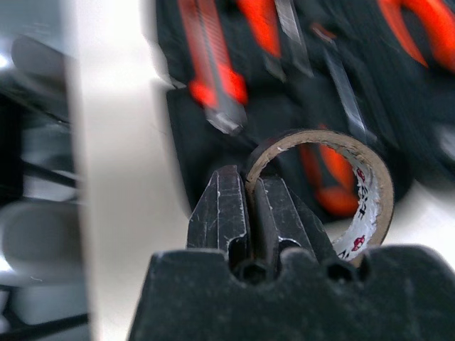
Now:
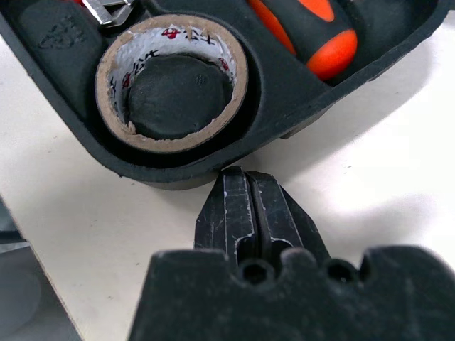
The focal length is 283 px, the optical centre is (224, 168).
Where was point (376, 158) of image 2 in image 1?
hidden
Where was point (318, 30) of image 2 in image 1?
[330, 187]
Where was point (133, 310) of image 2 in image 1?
hidden
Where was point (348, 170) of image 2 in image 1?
hidden
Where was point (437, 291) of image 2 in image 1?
on the gripper
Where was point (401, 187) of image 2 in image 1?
hidden
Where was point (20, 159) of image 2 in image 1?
[117, 177]
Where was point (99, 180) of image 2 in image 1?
[158, 213]
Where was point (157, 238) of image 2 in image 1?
hidden
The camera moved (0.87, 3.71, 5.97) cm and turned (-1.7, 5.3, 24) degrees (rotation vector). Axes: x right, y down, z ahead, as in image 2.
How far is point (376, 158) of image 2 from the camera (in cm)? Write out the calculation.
In image 1: hidden, so can't triangulate
Depth by eye ≈ 11.5 cm
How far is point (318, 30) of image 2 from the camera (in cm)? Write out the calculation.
In image 1: (330, 187)
Lens distortion: small
Corrected for the turn = (330, 187) rotated by (1.7, -5.3, -24) degrees = (299, 140)
Parallax in y = 140 − 30 = 110 px
Pixels from centre = 140 − 168 = -28 px
Depth = (focal length × move down − pixels from centre × move ahead) / parallax = (283 × 3.71 − (-28) × 5.97) / 110 = (1049.93 − (-167.16)) / 110 = 1217.09 / 110 = 11.1 cm
